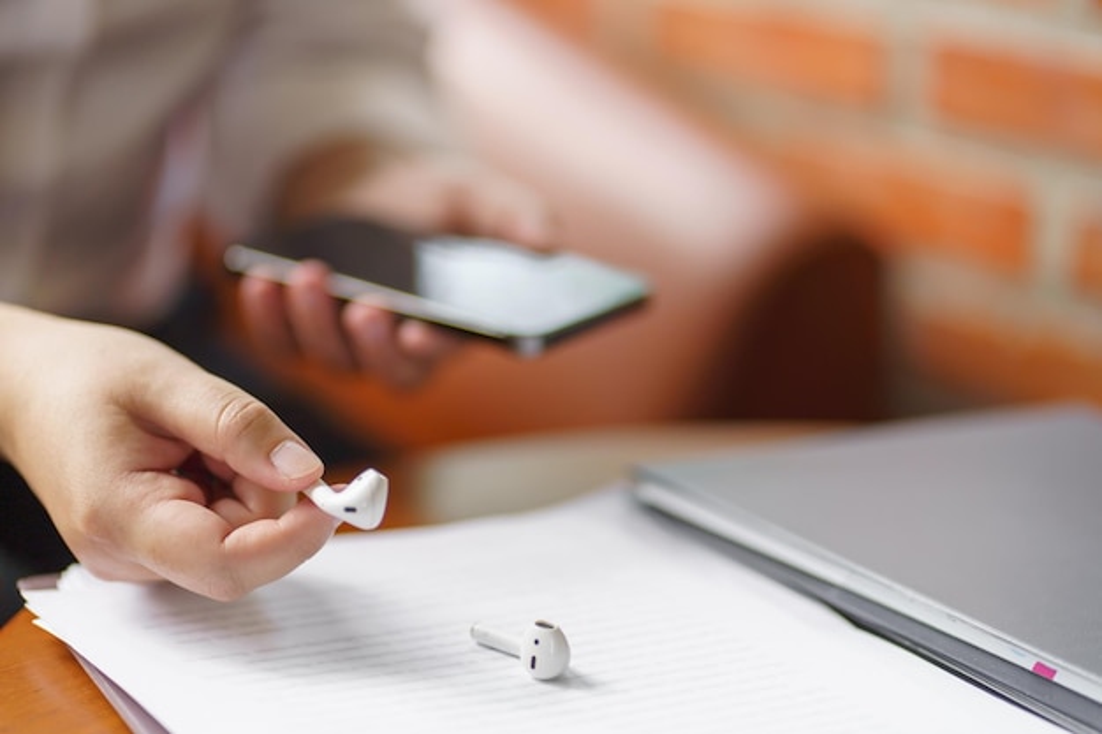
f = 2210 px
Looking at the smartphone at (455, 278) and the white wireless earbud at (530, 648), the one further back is the smartphone.
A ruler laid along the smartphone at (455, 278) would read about 16 centimetres.
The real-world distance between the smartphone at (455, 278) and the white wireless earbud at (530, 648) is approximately 24 centimetres.
